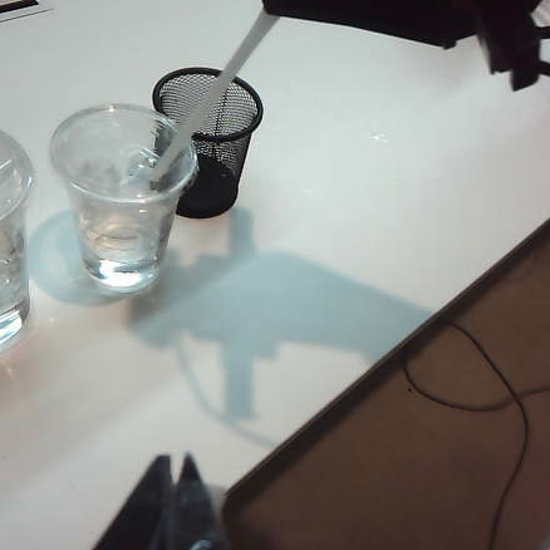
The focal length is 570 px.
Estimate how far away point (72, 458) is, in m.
0.37
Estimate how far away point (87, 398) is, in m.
0.40
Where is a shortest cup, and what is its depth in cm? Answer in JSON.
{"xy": [107, 148], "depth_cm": 37.7}
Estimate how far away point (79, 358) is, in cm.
41.4
